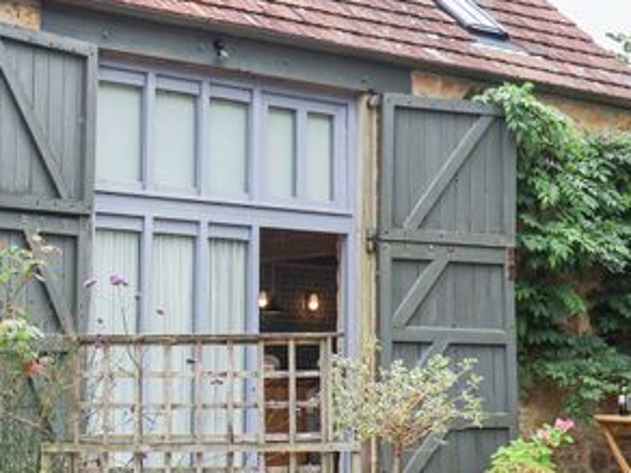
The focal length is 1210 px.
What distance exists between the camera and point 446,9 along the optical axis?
1060cm

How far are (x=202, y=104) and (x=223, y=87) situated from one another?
249mm

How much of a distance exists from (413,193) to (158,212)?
2.10 metres

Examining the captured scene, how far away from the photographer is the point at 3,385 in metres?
5.54

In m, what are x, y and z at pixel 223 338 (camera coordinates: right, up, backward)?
(-0.41, -0.45, -5.44)

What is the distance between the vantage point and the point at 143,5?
7779mm

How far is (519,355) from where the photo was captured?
995 cm

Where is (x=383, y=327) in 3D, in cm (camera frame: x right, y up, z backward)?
(47, -64, -885)

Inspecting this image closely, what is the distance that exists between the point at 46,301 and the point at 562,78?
206 inches

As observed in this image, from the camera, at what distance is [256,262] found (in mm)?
8647

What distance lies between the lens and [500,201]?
9588 mm

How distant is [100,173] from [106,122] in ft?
1.21

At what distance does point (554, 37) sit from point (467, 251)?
2845 mm

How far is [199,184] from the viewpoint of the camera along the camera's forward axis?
8.23 m

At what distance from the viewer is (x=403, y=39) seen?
9.47 meters

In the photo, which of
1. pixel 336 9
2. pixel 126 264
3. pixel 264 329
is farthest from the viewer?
pixel 264 329

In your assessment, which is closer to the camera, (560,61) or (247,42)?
(247,42)

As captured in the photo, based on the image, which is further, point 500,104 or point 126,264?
point 500,104

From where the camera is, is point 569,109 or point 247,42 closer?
point 247,42

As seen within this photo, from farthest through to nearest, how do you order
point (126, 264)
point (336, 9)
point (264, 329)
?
point (264, 329) → point (336, 9) → point (126, 264)

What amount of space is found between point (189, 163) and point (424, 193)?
189 centimetres

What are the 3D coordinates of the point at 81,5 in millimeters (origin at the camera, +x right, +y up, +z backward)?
(-1483, 1477, -7604)

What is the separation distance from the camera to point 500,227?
9565 millimetres
